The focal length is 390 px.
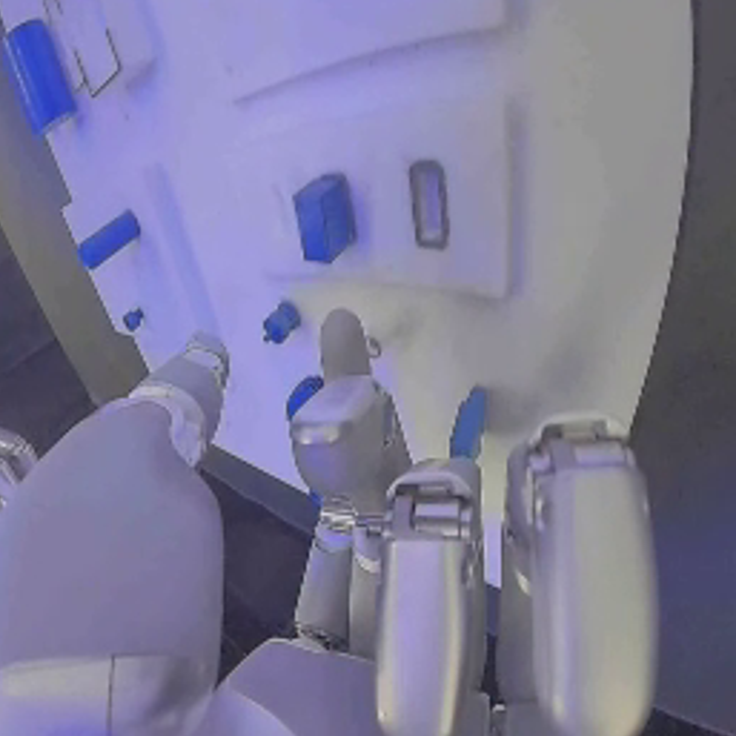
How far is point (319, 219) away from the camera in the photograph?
131 millimetres

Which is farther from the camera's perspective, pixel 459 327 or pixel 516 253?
pixel 459 327

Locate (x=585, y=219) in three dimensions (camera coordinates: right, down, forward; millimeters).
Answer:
(67, -37, 110)

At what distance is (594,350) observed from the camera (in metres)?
0.13

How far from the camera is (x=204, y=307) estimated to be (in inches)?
9.23

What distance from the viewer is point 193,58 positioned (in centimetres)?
14.2

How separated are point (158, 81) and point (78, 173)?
0.14m

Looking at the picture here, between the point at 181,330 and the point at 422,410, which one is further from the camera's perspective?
the point at 181,330

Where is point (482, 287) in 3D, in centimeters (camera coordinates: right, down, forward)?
(4.0, -2.2, 13.3)

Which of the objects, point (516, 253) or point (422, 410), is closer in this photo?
point (516, 253)

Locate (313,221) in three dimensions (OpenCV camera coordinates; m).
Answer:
(-0.018, -0.041, 0.133)

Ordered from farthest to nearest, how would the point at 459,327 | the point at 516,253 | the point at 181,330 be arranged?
the point at 181,330, the point at 459,327, the point at 516,253

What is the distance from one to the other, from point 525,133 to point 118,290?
0.960 ft

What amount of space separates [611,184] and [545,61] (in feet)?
0.11

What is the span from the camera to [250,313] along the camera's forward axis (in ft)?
0.72

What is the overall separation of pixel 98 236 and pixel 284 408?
0.15m

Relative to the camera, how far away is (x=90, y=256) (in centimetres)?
18.5

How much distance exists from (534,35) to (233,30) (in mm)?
103

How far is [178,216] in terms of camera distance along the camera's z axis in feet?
0.66

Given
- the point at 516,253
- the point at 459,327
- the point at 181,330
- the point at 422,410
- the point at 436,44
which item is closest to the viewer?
the point at 436,44

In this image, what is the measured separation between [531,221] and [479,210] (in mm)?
17

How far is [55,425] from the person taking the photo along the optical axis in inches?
40.46

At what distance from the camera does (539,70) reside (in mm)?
96
